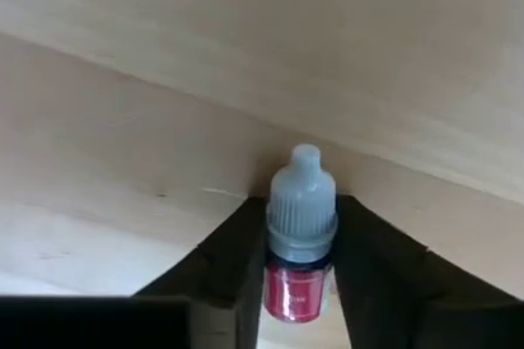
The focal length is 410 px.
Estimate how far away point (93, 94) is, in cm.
9.5
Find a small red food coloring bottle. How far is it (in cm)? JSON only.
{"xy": [302, 218], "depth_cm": 9.1}
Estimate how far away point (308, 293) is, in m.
0.097
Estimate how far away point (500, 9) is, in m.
0.081
